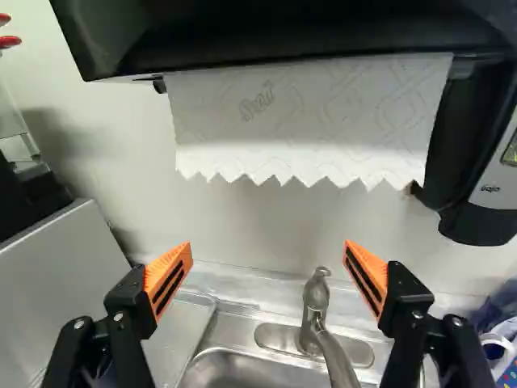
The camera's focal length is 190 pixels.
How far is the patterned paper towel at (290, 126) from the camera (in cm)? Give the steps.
True size: about 19.9 cm
Edge pixels: (175, 132), (433, 120)
Apparent size = sqrt((433 - 175)^2 + (132 - 120)^2) = 258 px
Distance from the camera = focal length * true size / apparent size = 190 * 19.9 / 258 = 14.7 cm
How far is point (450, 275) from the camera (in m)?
0.400
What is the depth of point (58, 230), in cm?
35.3
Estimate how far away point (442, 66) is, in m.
0.117
